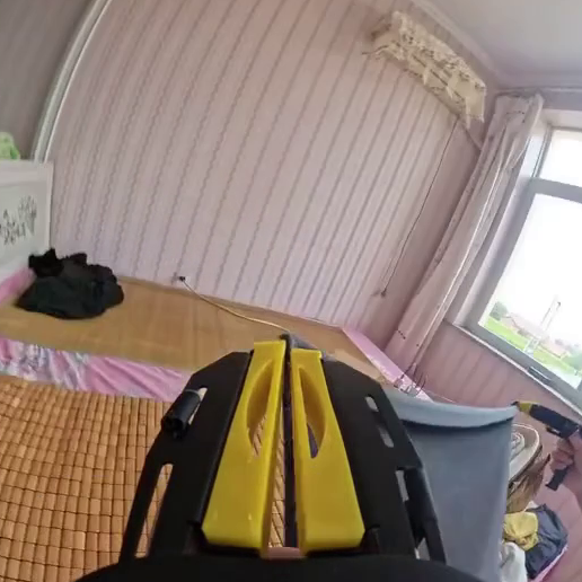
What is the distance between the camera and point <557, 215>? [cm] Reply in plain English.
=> Point <557, 215> appears at a camera distance of 169cm.
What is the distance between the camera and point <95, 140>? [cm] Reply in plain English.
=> Point <95, 140> appears at a camera distance of 125cm.
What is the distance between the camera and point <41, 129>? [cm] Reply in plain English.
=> Point <41, 129> appears at a camera distance of 107cm.
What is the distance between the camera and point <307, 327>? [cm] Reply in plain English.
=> Point <307, 327> appears at a camera distance of 182cm.
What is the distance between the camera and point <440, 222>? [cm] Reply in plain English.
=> Point <440, 222> appears at a camera distance of 202cm.
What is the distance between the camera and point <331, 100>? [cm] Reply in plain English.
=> Point <331, 100> appears at a camera distance of 153cm.
